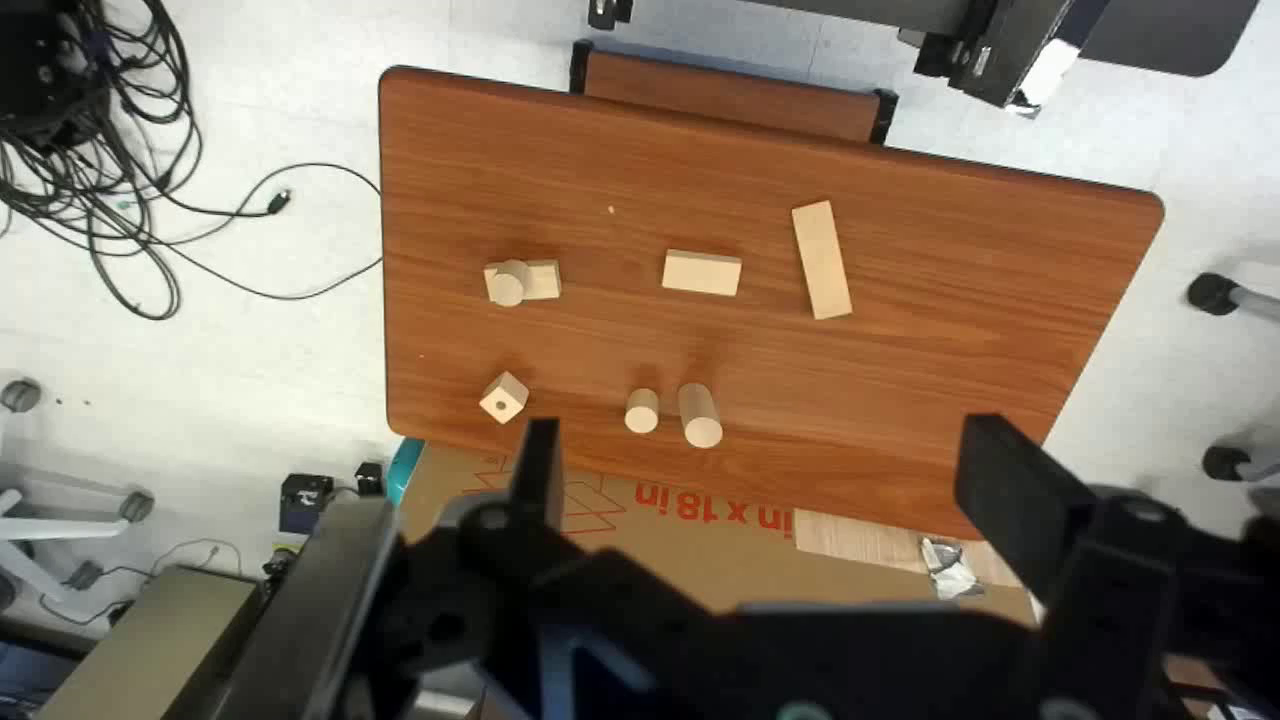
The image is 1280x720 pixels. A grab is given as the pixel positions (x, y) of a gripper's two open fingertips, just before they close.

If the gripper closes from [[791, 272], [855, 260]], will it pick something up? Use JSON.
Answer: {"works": true}

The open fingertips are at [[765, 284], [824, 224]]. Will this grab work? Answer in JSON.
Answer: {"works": false, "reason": "finger_hits_object"}

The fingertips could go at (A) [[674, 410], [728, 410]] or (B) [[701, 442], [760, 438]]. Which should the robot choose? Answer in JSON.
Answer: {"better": "A", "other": "slips"}

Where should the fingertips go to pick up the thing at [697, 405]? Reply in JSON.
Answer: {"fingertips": [[671, 413], [731, 412]]}

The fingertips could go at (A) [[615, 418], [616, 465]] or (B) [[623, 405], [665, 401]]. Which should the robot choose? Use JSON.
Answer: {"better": "B", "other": "misses"}

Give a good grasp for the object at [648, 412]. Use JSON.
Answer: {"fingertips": [[618, 402], [669, 400]]}

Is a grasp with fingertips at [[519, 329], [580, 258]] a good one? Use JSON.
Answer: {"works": false, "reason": "slips"}

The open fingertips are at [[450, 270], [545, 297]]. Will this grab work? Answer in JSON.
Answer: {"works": false, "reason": "slips"}

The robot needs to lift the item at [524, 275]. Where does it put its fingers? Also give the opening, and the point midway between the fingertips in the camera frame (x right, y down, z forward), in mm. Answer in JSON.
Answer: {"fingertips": [[527, 249], [527, 303]], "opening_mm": 48, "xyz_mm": [-93, -69, 602]}

